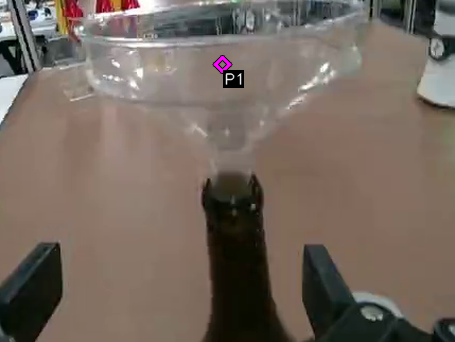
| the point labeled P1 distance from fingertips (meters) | 0.071 |
